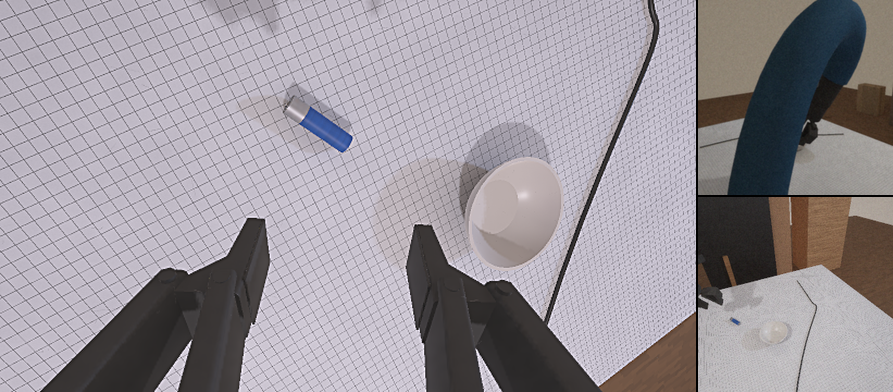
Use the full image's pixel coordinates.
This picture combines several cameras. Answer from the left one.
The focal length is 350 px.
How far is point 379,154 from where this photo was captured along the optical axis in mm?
268

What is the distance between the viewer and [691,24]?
0.343 meters

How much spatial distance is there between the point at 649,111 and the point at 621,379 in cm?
236.3

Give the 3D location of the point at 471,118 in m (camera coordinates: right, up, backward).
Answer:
(0.102, 0.064, -0.287)

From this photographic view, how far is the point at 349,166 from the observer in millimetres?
262

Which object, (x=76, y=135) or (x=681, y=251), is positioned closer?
(x=76, y=135)

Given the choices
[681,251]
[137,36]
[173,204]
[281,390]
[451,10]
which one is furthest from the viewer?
[681,251]

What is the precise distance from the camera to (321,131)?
23.6 centimetres

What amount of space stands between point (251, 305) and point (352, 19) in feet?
0.674

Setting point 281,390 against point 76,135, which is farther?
point 281,390

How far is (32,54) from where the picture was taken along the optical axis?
190mm

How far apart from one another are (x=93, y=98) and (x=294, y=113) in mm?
116

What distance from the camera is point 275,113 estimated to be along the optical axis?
237mm

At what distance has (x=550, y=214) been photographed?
30.7cm

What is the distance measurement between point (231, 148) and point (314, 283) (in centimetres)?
12.2

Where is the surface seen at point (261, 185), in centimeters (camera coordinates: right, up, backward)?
(-6.1, 0.7, -24.5)

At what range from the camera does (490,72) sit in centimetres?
28.3
